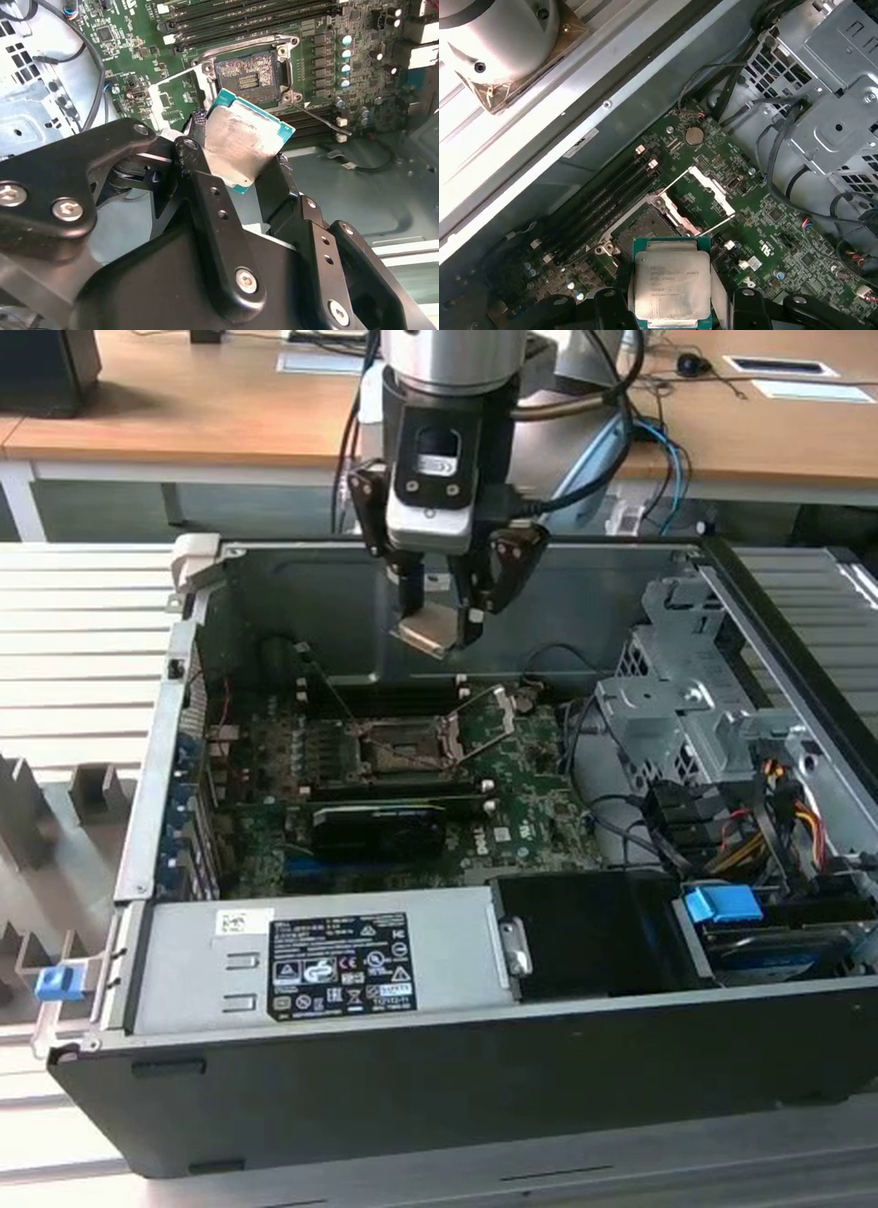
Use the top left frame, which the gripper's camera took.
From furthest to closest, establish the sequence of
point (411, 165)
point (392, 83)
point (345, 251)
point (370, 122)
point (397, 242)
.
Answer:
1. point (370, 122)
2. point (392, 83)
3. point (411, 165)
4. point (397, 242)
5. point (345, 251)

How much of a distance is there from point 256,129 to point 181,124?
0.17m

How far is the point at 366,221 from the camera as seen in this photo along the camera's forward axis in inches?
8.79

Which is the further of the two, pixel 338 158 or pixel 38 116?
pixel 338 158

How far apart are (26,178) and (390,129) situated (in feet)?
1.10

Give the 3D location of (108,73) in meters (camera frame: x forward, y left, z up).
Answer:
(0.268, 0.109, 0.090)

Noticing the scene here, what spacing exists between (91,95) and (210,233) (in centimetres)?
28.0

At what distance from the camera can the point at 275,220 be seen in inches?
4.96

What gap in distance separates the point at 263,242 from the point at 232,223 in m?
0.02

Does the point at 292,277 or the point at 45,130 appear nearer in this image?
the point at 292,277

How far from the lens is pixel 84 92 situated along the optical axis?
0.967ft

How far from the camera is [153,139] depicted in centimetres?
10.4

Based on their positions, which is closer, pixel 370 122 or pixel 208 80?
pixel 208 80

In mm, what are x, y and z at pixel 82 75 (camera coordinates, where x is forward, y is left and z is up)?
(284, 142, 92)

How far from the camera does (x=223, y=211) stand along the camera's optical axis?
8.1 cm

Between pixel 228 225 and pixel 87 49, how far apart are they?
26.6 cm

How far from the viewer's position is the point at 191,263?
68mm

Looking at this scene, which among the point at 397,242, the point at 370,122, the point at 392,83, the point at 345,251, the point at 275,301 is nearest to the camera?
the point at 275,301

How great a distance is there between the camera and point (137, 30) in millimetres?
245

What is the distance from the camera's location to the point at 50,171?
0.07 m

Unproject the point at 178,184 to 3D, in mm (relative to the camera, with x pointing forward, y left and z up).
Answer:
(97, 14, -7)

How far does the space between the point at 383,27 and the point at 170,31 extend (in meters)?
0.18

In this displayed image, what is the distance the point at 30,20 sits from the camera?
255mm
